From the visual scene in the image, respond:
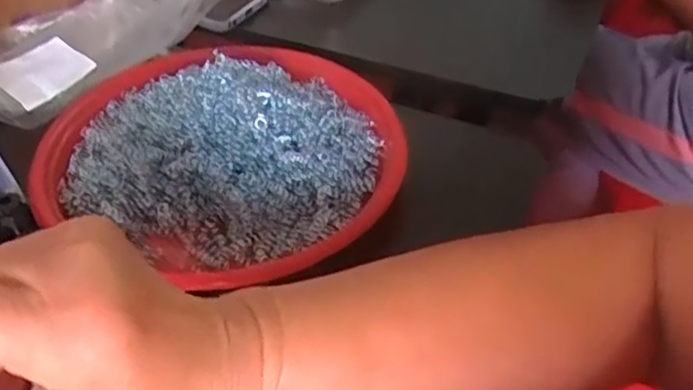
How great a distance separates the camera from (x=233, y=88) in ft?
1.37

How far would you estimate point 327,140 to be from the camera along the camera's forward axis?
1.437 ft

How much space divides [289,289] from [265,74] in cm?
21.0

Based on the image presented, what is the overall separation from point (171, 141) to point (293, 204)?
85mm

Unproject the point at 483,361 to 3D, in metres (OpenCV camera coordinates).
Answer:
(0.061, 0.074, 0.288)

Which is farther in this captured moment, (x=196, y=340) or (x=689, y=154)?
(x=689, y=154)

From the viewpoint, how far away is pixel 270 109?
418mm

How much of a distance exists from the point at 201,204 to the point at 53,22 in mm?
215

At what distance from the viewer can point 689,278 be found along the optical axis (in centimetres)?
27.9

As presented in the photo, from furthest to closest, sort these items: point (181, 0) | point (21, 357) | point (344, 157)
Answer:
point (181, 0)
point (344, 157)
point (21, 357)

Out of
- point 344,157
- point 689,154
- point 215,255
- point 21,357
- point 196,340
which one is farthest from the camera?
point 689,154

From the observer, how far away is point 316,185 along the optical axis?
0.41 meters

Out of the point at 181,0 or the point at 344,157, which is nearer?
the point at 344,157

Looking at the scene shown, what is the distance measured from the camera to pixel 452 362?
0.28 metres

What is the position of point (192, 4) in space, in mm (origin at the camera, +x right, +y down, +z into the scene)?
(-128, -158, 539)

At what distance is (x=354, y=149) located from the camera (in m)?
0.45

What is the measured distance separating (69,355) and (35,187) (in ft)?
0.77

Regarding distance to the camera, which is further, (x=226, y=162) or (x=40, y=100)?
(x=40, y=100)

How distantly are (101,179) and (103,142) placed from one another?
0.03m

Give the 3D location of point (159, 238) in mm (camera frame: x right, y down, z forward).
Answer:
(-116, 27, 399)

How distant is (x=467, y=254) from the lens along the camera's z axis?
30.1cm

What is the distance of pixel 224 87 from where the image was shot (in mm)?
416

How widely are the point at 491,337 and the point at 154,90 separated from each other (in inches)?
10.73
